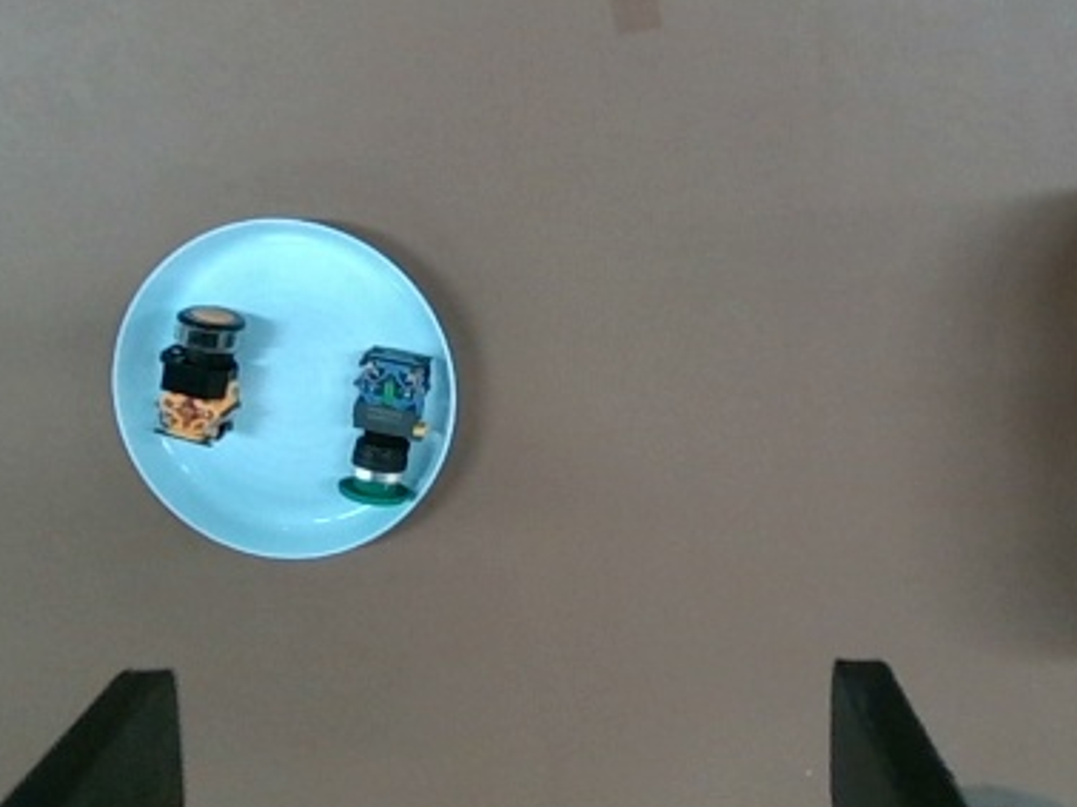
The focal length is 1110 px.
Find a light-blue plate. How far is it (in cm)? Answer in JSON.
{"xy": [323, 297], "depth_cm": 59.5}
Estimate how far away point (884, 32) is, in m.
0.56
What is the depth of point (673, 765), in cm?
62.0
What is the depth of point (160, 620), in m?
0.63
